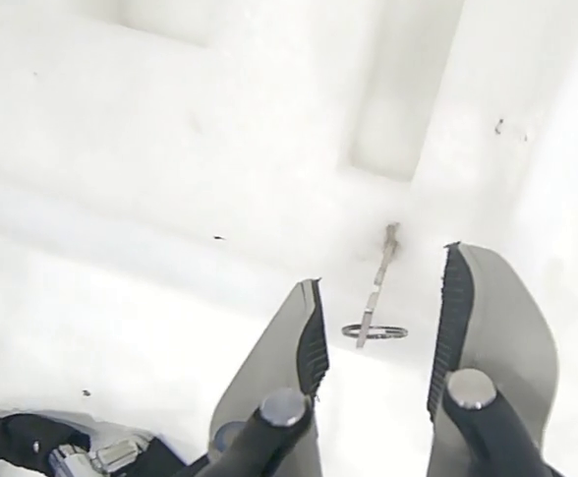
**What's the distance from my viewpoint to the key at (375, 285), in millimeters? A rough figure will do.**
159 millimetres

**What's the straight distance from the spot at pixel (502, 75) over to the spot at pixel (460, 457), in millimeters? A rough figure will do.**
106 millimetres

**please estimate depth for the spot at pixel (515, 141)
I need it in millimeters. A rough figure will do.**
130 millimetres

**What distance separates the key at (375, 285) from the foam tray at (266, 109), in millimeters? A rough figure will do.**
67 millimetres

